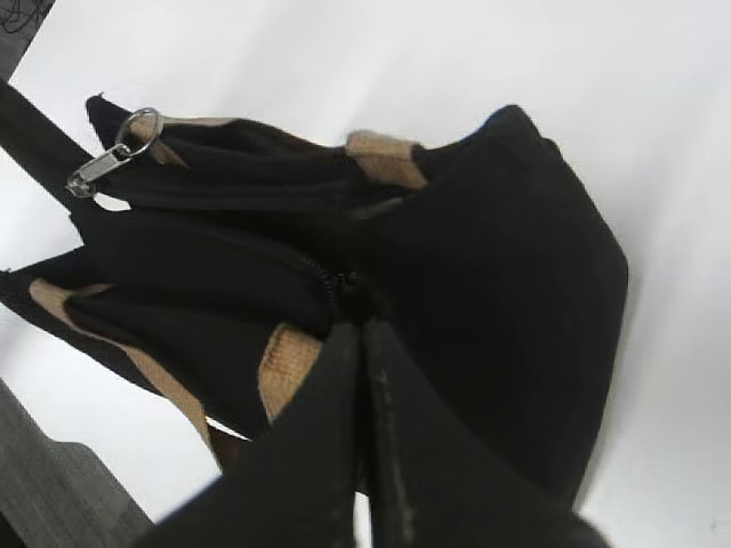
(1) In this image, is point (394, 360) over 200 mm away from the camera? Write 1 for yes and 0 for no.
Solution: 0
(2) Is point (661, 375) more than 700 mm from where the picture was taken? Write 1 for yes and 0 for no.
Solution: 0
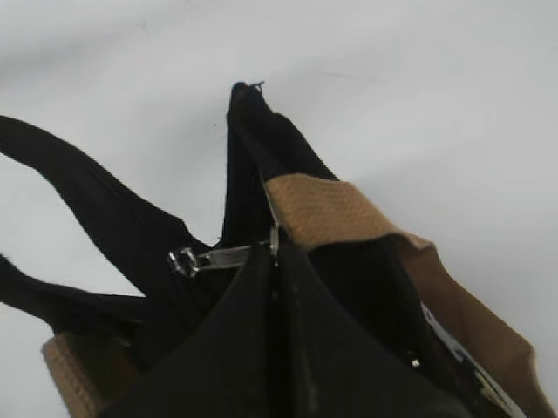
(3) In this image, is point (461, 99) over 680 mm away from the camera? Write 1 for yes and 0 for no.
Solution: 0
(4) Is point (534, 290) more than 550 mm from where the picture was taken? Write 1 for yes and 0 for no.
Solution: 0
